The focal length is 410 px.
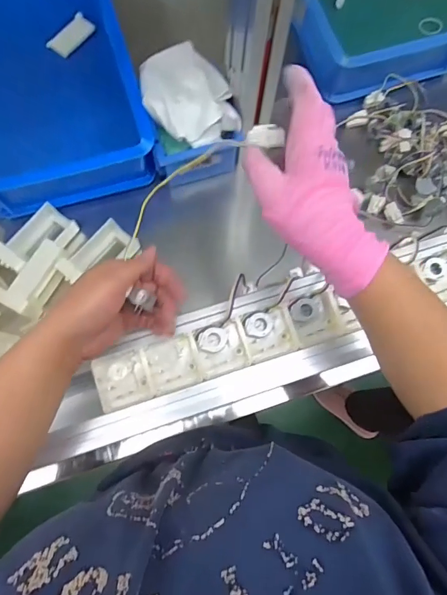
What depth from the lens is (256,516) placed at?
0.243m

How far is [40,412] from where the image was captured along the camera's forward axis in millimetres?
329

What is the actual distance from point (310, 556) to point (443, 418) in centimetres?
15.3

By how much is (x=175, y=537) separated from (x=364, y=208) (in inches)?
20.29

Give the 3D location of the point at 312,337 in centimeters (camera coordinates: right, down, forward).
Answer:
(9.1, 4.1, 42.2)

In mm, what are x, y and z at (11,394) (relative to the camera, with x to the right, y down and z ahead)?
(-161, 73, 310)

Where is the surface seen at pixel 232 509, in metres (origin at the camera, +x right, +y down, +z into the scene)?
(0.005, 0.129, 0.250)

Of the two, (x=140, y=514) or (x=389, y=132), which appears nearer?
(x=140, y=514)

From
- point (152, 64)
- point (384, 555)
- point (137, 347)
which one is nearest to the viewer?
point (384, 555)

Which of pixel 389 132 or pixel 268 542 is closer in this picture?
pixel 268 542

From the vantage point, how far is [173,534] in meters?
0.240

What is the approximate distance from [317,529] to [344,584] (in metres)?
0.031

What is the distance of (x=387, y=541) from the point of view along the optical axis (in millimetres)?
228

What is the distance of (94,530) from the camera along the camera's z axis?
247mm

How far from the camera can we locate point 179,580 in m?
0.220

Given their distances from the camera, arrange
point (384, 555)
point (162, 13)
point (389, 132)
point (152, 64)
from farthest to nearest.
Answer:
point (162, 13), point (389, 132), point (152, 64), point (384, 555)

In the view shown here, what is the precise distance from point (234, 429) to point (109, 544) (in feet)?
0.881

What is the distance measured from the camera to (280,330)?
1.397 feet

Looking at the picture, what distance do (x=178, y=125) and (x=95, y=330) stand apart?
0.324 m

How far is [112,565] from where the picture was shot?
0.222m

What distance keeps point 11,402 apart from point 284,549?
22.1cm

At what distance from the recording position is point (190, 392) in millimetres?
413

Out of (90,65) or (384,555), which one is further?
(90,65)
